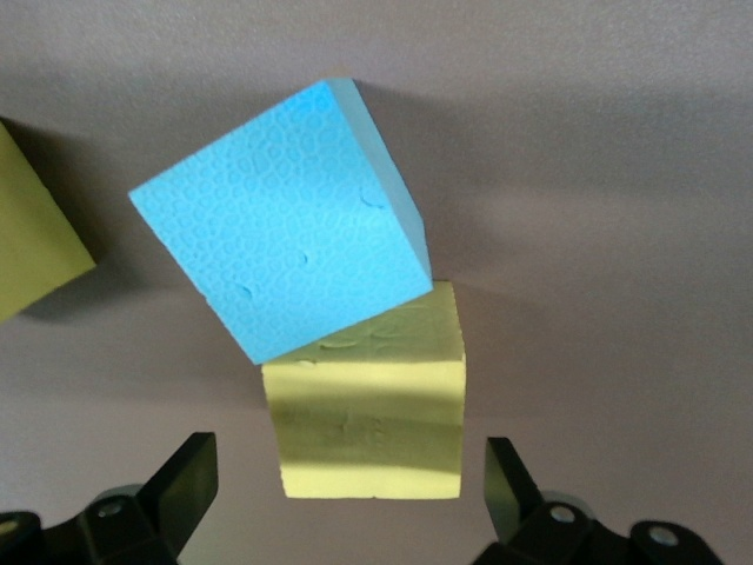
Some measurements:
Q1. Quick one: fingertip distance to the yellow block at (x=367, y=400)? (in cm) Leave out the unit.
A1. 3.5

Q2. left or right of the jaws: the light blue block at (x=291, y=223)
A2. left

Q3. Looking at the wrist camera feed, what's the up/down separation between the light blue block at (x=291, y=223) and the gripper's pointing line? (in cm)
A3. up 8.3

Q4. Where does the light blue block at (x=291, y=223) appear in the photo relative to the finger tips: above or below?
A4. above

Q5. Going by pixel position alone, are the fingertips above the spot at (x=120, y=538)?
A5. yes

